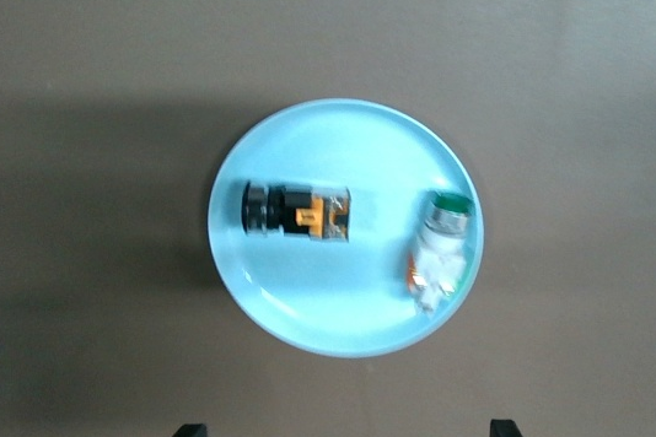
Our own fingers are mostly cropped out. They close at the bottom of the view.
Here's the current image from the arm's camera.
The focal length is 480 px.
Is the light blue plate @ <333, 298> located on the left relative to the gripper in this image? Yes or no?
yes
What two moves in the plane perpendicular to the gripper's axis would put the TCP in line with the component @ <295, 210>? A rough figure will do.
left 44mm and up 76mm
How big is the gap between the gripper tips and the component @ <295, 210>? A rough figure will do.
165mm
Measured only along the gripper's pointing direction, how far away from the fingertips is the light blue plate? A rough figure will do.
193mm
